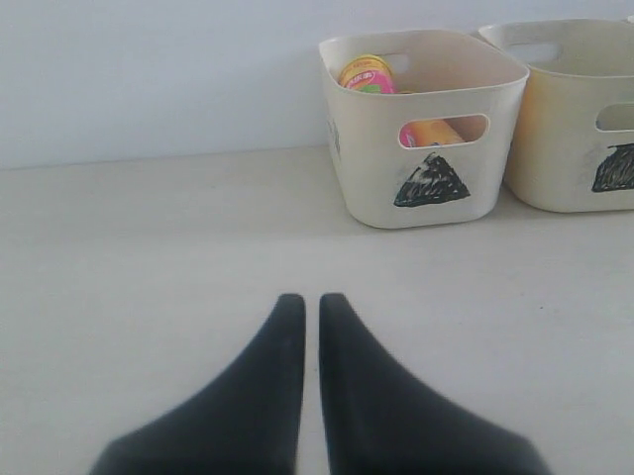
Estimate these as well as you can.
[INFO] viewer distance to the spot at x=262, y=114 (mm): 674
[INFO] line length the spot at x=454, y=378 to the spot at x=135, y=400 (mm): 226
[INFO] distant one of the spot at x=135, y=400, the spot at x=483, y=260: spot at x=483, y=260
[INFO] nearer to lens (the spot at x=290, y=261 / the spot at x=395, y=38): spot at x=290, y=261
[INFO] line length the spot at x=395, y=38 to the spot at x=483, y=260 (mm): 317
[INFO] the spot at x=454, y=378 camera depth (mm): 346
